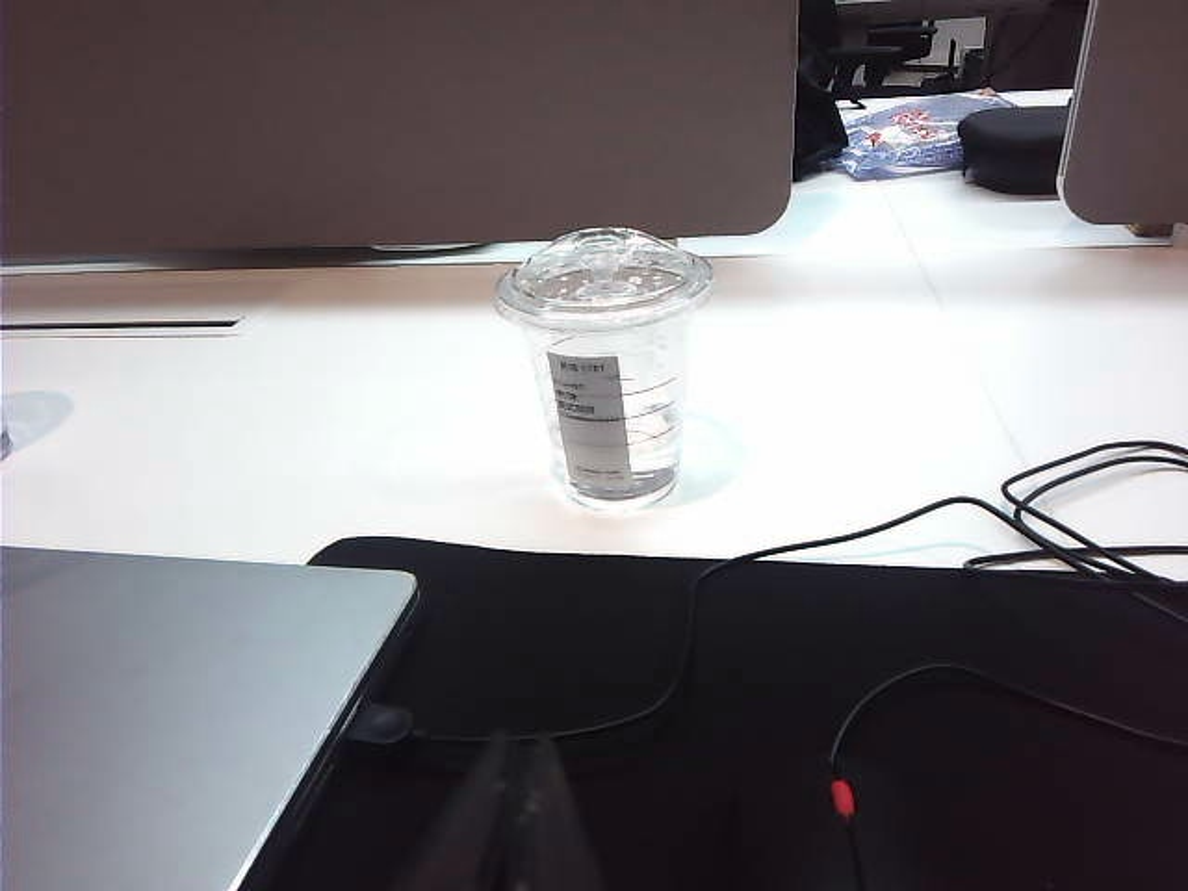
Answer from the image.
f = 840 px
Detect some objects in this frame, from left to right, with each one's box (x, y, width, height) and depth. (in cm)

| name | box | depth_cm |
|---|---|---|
| silver laptop | [0, 548, 416, 343] | 27.4 |
| gray partition panel | [2, 0, 794, 258] | 69.0 |
| black desk mat | [273, 538, 915, 353] | 25.1 |
| clear plastic cup | [496, 228, 217, 281] | 33.5 |
| black cable | [828, 663, 360, 115] | 28.3 |
| clear plastic bag | [835, 95, 177, 85] | 91.8 |
| gray partition panel | [1062, 0, 126, 223] | 61.6 |

